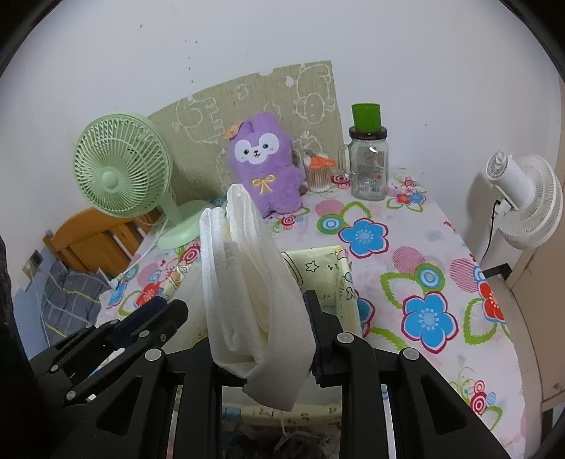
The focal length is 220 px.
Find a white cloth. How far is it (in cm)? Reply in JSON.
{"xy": [260, 332], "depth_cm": 6.7}
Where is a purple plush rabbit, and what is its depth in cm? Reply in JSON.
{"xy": [260, 160], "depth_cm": 39.3}
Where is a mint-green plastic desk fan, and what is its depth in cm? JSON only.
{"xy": [122, 160], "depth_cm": 26.8}
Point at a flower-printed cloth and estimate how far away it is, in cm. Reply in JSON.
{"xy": [422, 292], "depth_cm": 23.8}
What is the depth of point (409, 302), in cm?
23.6
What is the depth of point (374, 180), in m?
0.368
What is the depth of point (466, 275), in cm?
22.9
